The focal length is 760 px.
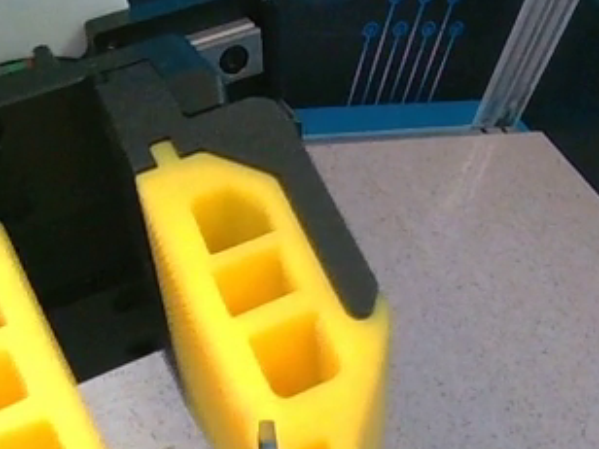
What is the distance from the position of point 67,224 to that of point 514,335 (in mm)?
592

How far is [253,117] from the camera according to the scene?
126 millimetres

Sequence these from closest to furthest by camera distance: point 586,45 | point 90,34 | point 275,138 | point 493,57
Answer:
point 275,138
point 90,34
point 586,45
point 493,57

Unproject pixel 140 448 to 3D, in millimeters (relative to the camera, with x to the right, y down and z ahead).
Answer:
(-110, 154, 509)

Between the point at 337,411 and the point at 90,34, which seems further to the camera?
the point at 90,34

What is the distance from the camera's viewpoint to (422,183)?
81.9cm

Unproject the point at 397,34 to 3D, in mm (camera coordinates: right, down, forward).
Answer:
(107, -208, 877)

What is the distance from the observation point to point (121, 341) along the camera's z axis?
6.21 inches

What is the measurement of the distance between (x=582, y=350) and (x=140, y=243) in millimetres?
616

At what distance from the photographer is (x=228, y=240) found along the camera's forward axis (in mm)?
121

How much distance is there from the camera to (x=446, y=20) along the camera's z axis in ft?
2.924

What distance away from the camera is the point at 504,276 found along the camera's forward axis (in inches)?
28.81

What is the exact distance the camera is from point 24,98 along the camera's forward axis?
123 mm

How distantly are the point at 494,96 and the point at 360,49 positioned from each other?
0.682ft

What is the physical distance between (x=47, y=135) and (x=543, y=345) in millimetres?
615

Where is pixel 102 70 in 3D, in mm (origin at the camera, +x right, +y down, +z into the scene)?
(-33, -26, 131)

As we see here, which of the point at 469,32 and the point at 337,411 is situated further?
the point at 469,32

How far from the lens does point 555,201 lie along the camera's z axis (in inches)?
33.29

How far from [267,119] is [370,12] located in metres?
0.752

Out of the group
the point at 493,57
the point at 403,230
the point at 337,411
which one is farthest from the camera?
the point at 493,57

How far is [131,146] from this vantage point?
0.394 feet

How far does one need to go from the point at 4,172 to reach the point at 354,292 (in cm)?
6.3

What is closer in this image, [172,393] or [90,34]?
[90,34]
